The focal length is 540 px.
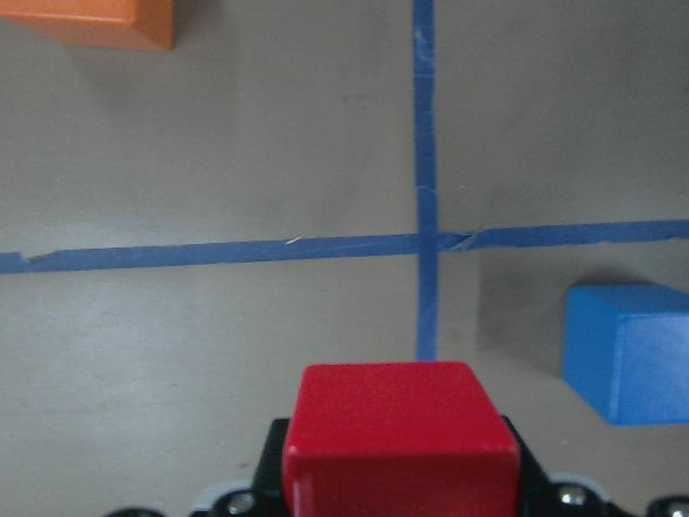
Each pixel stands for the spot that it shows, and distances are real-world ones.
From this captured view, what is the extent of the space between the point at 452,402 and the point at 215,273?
0.511 ft

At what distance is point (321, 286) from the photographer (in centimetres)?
26.2

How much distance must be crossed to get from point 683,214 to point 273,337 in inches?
8.24

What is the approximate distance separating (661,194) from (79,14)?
0.263 m

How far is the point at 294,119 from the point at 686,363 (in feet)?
0.646

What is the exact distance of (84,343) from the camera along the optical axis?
0.263 metres

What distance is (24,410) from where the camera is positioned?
268mm

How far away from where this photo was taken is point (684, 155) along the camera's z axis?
0.257m

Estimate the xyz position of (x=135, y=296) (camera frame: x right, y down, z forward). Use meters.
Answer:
(-0.100, 0.018, 0.260)

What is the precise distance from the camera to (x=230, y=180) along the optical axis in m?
0.251

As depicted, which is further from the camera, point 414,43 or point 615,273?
point 615,273

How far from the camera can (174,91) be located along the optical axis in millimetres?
243

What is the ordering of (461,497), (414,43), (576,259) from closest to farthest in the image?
(461,497) → (414,43) → (576,259)

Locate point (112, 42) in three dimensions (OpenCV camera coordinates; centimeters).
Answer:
(-9.8, -9.1, 22.7)

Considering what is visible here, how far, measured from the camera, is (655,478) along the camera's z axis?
11.30 inches

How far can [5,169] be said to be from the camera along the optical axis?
24.7cm

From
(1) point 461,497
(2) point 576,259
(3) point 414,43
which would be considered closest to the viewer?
(1) point 461,497

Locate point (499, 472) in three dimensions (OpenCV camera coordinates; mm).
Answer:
(32, 44, 112)

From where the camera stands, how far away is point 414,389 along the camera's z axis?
0.142 m

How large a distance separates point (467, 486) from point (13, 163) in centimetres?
24.0

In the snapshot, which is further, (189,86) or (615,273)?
(615,273)

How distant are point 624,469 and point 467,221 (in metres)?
0.160
